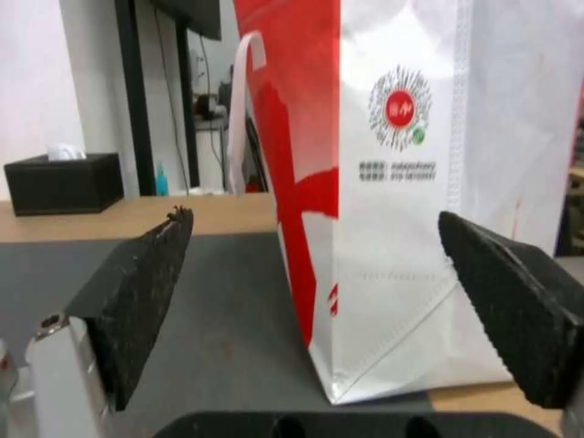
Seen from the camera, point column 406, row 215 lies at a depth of 23.5 centimetres.
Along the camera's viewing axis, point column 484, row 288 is 9.9 centimetres out.
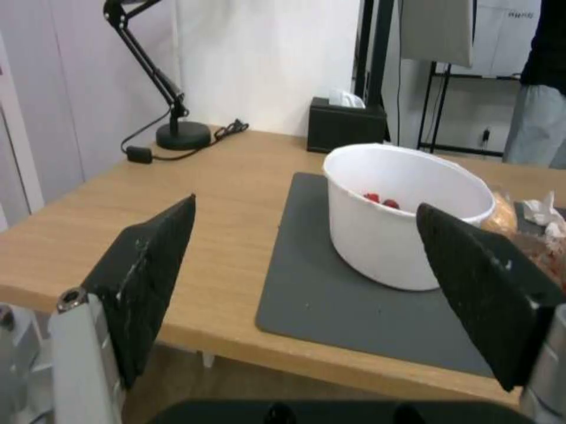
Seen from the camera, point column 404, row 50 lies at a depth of 191.5 centimetres.
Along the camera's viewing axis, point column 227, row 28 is 85.4 centimetres out.
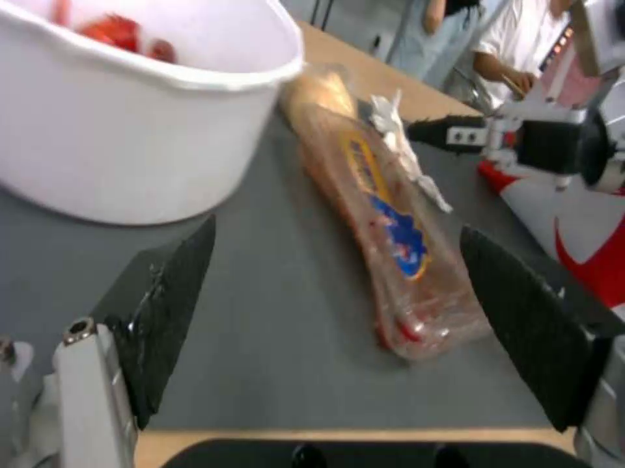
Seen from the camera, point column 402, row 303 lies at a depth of 21.0 centimetres.
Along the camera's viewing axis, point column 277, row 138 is 33.3 centimetres out.
